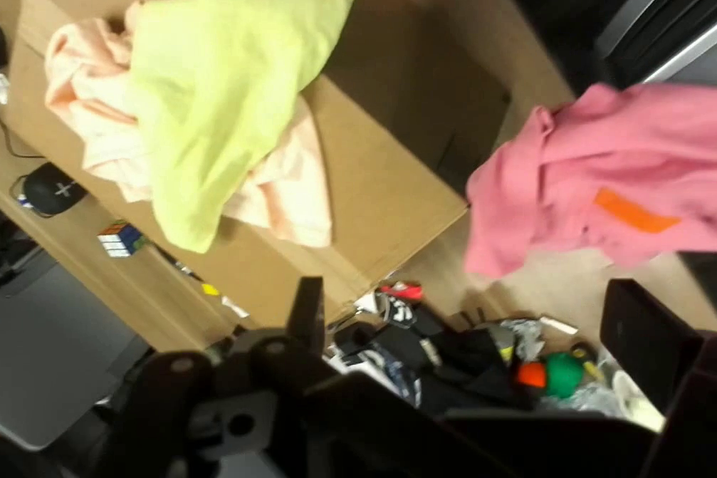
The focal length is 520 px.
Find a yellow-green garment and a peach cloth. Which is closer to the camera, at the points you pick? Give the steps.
Yellow-green garment: at (233, 42), depth ≈ 42.0 cm
Peach cloth: at (280, 201), depth ≈ 53.7 cm
Depths: 42.0 < 53.7
Answer: yellow-green garment
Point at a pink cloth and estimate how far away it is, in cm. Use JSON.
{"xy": [638, 174], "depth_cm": 28.8}
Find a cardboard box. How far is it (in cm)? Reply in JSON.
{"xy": [404, 97], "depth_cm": 51.1}
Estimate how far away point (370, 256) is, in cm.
55.4
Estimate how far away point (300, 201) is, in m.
0.531
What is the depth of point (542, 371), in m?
0.879
